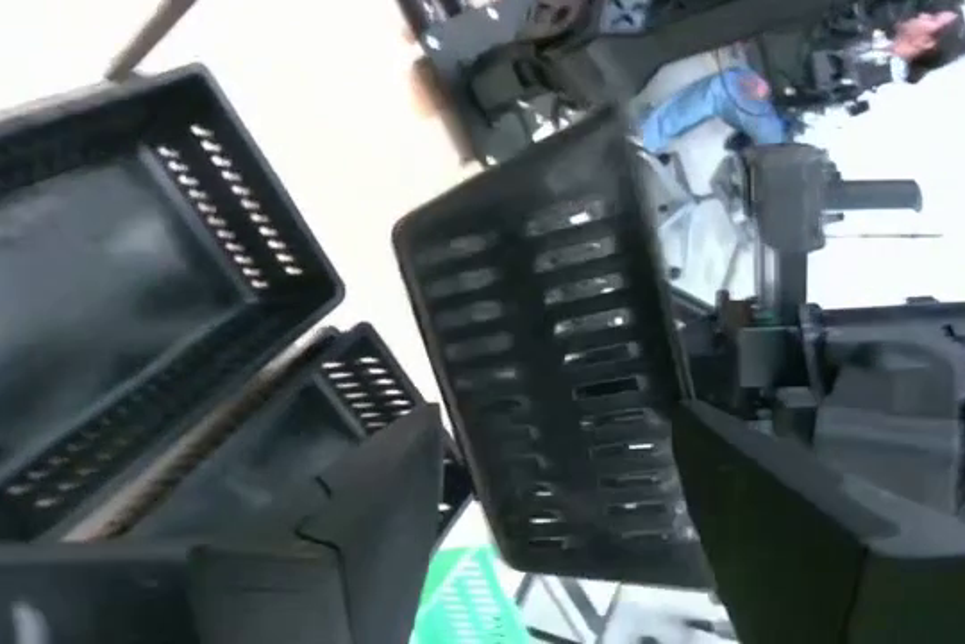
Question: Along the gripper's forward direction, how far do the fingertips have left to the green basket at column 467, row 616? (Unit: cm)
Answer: 19.4 cm.

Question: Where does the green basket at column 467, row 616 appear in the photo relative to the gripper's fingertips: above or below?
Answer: Below.

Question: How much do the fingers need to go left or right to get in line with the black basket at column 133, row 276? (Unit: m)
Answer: Left by 0.177 m.

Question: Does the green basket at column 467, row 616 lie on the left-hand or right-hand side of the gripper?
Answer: Left.

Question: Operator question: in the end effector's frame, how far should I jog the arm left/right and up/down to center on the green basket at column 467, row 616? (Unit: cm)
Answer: Left by 3.6 cm, down by 25.1 cm.

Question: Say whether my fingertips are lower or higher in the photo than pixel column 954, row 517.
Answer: Higher.

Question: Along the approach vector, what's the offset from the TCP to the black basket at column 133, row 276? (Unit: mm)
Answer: 152 mm.

